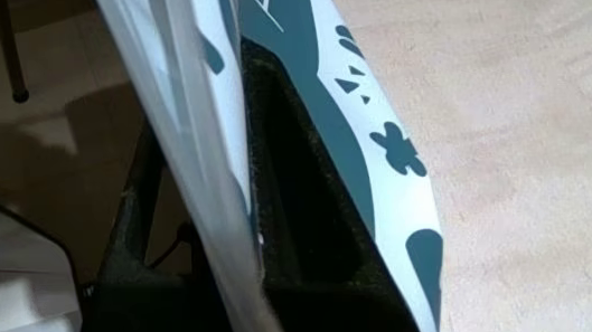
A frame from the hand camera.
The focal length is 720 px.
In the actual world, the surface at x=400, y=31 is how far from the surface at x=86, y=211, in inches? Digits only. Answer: 33.0
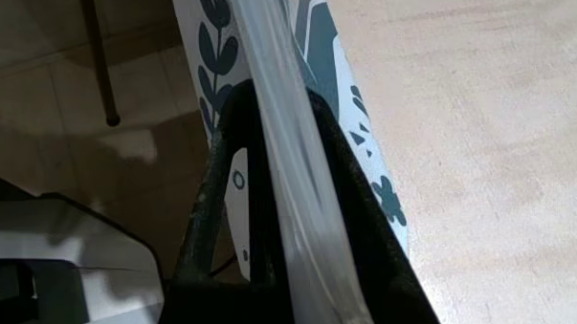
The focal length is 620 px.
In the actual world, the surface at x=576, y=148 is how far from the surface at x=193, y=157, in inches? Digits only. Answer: 34.8
